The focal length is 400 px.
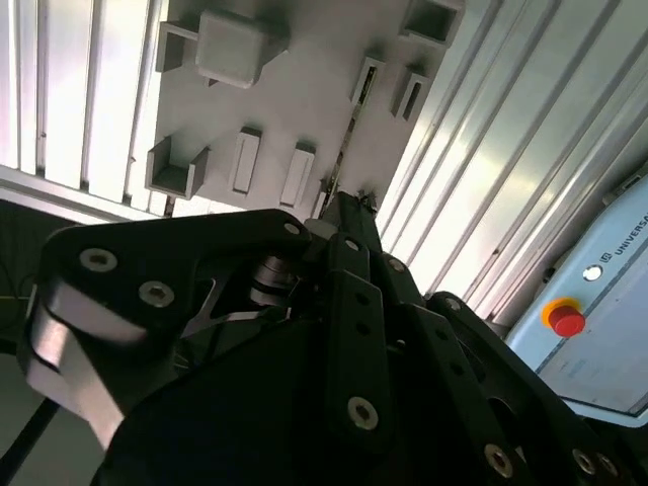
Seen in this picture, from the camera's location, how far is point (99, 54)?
0.315m

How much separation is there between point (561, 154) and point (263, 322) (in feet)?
1.134

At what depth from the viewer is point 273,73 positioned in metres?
0.312

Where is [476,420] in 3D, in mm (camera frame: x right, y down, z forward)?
(28, 32, 71)

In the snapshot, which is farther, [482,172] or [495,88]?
[482,172]

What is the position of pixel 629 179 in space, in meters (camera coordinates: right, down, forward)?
(0.267, -0.053, 0.346)

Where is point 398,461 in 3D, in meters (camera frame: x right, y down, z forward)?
(0.013, 0.037, 0.066)

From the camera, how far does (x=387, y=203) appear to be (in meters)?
0.377

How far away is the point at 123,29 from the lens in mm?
306

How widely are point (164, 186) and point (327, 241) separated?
0.246 meters

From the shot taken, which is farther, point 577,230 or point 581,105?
point 577,230

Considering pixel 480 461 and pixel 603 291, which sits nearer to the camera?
pixel 480 461

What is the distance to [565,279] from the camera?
368mm

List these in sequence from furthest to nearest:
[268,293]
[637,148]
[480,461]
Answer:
1. [637,148]
2. [268,293]
3. [480,461]

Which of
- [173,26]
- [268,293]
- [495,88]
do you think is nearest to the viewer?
[268,293]

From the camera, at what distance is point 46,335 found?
0.238ft

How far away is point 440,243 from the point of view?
1.308ft

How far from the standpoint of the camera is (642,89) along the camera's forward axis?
32.2cm

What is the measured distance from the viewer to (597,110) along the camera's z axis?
0.332 meters

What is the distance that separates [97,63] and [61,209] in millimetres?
147

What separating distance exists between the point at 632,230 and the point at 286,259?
361 mm

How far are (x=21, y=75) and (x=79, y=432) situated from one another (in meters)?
1.498

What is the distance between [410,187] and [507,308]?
184 mm
